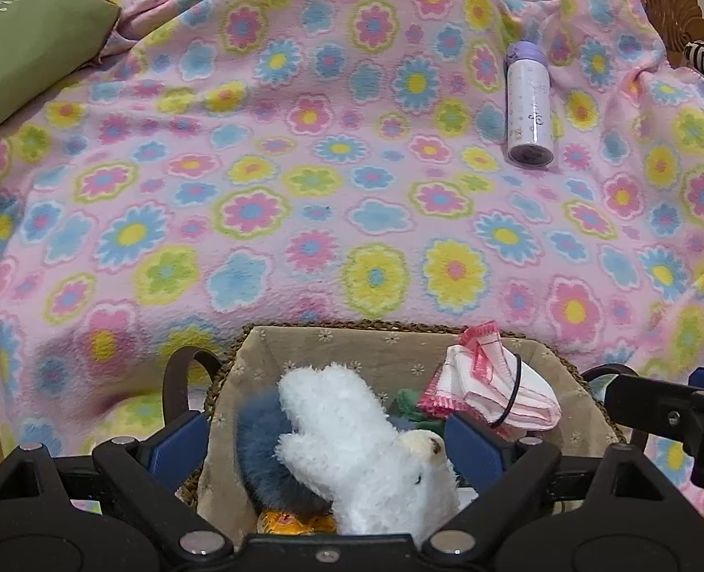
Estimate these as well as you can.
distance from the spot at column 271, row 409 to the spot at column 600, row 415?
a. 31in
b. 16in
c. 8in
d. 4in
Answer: c
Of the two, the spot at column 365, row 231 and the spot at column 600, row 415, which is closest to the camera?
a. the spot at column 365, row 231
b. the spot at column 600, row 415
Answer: b
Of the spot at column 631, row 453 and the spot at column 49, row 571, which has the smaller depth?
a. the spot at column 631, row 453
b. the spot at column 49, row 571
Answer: b
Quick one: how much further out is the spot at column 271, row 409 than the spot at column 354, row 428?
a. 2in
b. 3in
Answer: a
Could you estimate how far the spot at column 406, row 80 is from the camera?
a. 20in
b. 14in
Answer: a
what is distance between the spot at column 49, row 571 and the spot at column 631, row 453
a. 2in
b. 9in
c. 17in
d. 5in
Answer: d
